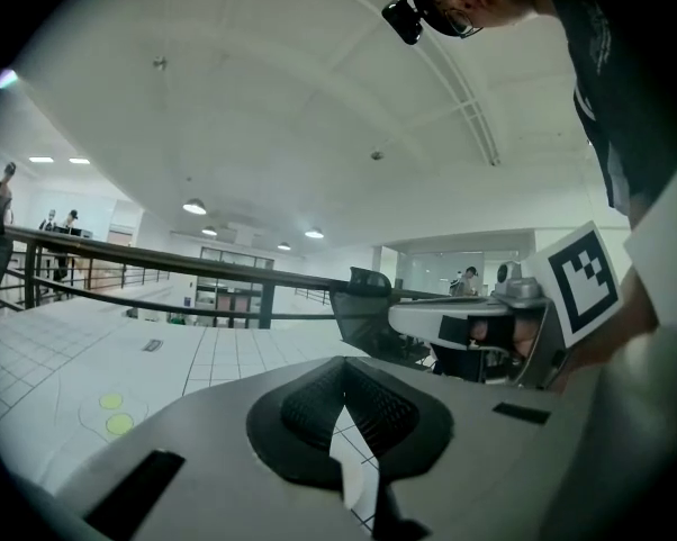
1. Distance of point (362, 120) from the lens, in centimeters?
212.7
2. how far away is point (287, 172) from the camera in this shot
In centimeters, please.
338.8
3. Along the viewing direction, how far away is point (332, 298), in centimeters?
88.5
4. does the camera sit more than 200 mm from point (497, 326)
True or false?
False
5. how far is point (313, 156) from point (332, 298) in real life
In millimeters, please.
3202
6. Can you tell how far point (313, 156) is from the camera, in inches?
117.0
